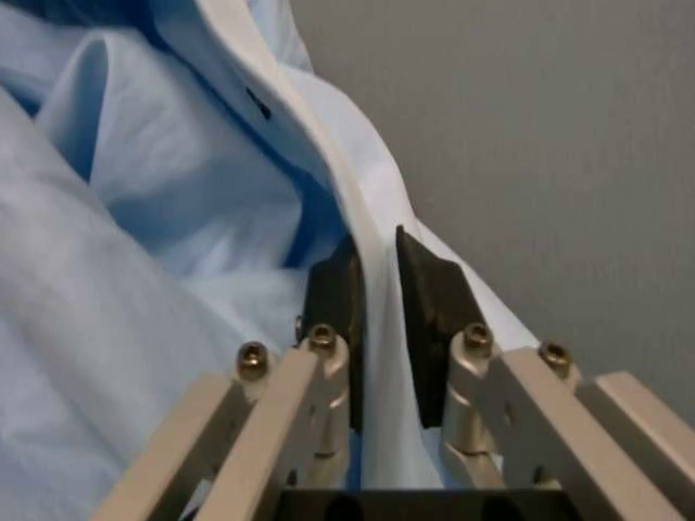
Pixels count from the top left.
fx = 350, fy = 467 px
the depth at the point at 582,197? Report lengths in inches.
Approximately 14.5 inches

Report the depth value at the point at 404,147. Report lengths in inches.
Approximately 17.2 inches

So how far is the point at 613,68 from the point at 665,131? Report lengths in inches.
Approximately 2.5 inches

